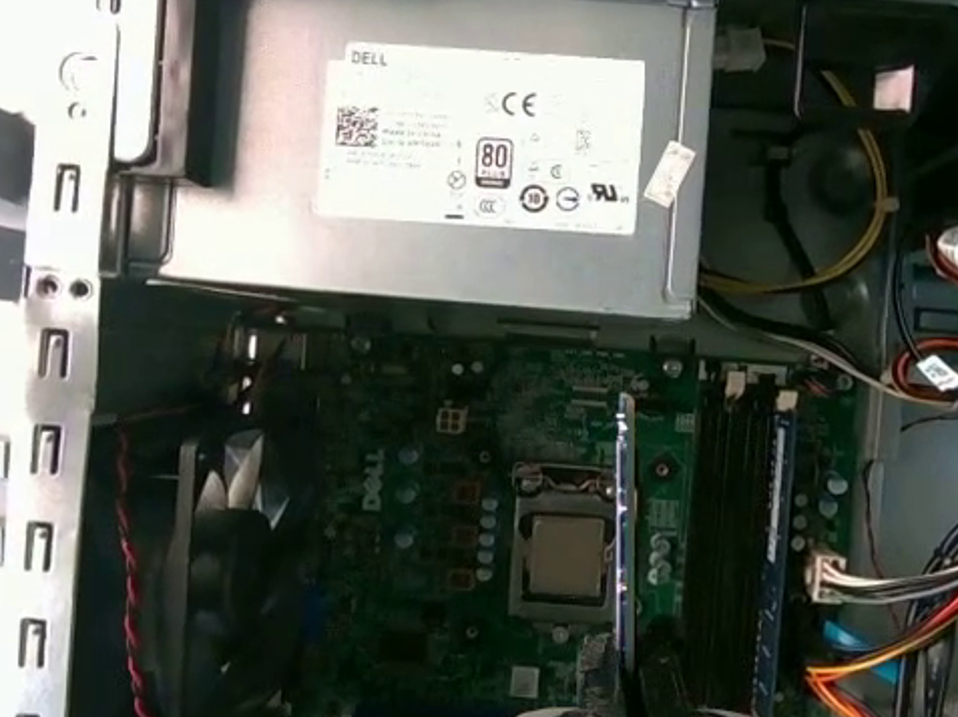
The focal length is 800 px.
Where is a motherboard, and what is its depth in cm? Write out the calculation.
Location: (462, 565)
Opposite edges: (322, 526), (792, 566)
Size in pixels = √((792 - 322)² + (566 - 526)²) = 472 px
Actual size ≈ 19.3 cm
Distance = focal length × actual size / size in pixels = 800 × 19.3 / 472 = 32.7 cm
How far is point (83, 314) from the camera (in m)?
0.180
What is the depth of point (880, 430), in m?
0.341
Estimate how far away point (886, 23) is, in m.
0.193
